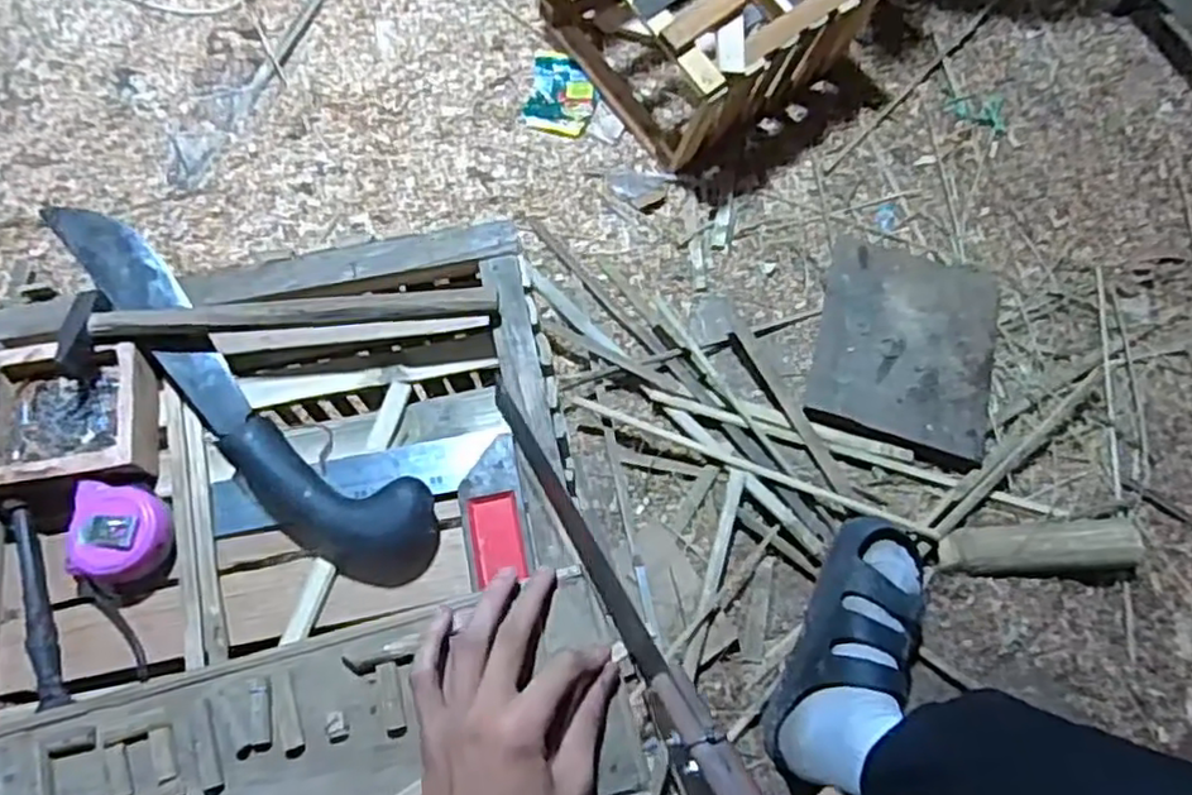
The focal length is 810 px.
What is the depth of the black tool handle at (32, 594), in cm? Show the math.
Opposite edges: (14, 501), (55, 708)
Real span ≈ 13.1 cm
Span in pixels = sqrt((55 - 14)^2 + (708 - 501)^2) = 211 px
Distance from the camera = focal length * real span / span in pixels = 810 * 13.1 / 211 = 50.3 cm
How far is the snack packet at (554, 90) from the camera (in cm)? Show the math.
Opposite edges: (567, 56), (549, 133)
Real span ≈ 10.8 cm
Span in pixels = sqrt((567 - 549)^2 + (133 - 56)^2) = 79 px
Distance from the camera = focal length * real span / span in pixels = 810 * 10.8 / 79 = 110.7 cm
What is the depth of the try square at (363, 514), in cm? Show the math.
Opposite edges: (218, 450), (468, 482)
Real span ≈ 16.3 cm
Span in pixels = sqrt((468 - 218)^2 + (482 - 450)^2) = 252 px
Distance from the camera = focal length * real span / span in pixels = 810 * 16.3 / 252 = 52.4 cm
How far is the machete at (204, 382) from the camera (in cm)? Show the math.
Opposite edges: (41, 210), (436, 557)
Real span ≈ 35.2 cm
Span in pixels = sqrt((436 - 41)^2 + (557 - 210)^2) = 526 px
Distance from the camera = focal length * real span / span in pixels = 810 * 35.2 / 526 = 54.2 cm
